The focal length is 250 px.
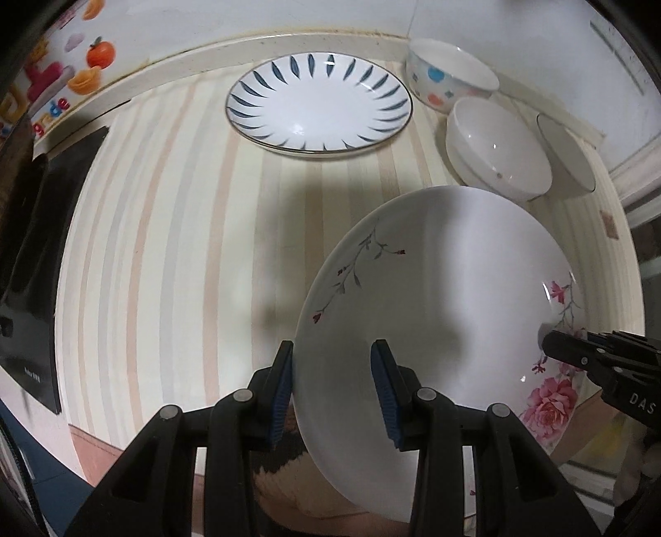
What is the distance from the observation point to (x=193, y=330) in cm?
18.4

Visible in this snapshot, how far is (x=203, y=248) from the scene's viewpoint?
19.9 cm

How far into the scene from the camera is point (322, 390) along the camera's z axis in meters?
0.11

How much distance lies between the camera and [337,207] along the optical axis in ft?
0.71

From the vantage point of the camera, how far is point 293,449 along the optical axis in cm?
16.9

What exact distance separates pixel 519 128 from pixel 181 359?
0.42m

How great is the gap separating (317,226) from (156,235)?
15.7cm

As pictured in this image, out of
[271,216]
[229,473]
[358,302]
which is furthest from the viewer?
[271,216]

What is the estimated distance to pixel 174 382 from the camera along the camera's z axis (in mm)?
173

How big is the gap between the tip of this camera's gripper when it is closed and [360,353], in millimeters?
14

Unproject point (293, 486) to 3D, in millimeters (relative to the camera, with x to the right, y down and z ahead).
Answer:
(-35, 175, 163)

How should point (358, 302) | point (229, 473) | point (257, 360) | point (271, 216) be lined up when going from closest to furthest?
point (229, 473)
point (358, 302)
point (257, 360)
point (271, 216)

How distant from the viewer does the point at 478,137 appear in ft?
0.69

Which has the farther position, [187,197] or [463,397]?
[187,197]

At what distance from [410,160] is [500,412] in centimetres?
24.4

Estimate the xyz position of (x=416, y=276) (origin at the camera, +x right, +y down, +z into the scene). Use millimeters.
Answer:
(48, -3, 148)

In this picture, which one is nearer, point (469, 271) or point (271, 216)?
point (469, 271)

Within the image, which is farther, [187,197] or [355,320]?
[187,197]

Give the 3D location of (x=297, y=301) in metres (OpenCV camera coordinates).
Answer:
(-0.030, 0.016, 0.197)

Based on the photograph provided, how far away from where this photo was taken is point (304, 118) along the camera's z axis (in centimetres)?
23.8

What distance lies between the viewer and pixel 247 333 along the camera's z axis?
0.610ft

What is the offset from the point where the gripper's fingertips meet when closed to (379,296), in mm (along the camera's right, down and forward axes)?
(24, -26, 8)

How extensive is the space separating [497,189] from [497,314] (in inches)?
4.43

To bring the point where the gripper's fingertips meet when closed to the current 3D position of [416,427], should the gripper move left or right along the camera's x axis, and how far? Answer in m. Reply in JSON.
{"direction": "right", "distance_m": 0.025}

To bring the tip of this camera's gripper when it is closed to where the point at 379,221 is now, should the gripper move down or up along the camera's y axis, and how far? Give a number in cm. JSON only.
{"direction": "up", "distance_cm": 6.4}

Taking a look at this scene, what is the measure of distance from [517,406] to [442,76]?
1.066ft

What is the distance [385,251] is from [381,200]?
0.352 ft
